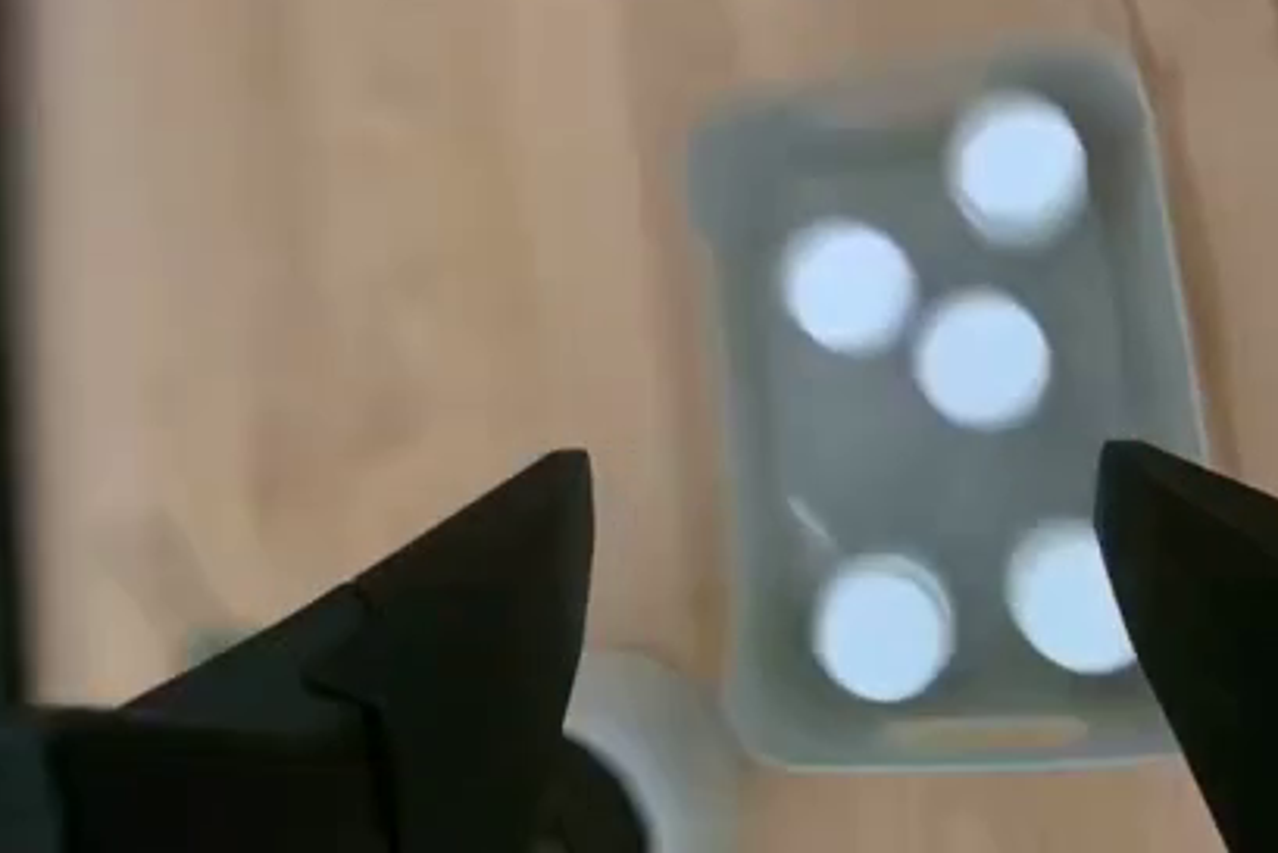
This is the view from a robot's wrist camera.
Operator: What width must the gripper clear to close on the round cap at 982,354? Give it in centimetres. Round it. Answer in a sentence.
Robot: The physical width of the round cap at 982,354 comes out to 4 cm.
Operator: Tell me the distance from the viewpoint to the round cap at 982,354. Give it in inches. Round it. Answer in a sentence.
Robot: From the viewpoint of this photo, the round cap at 982,354 is 11 in away.
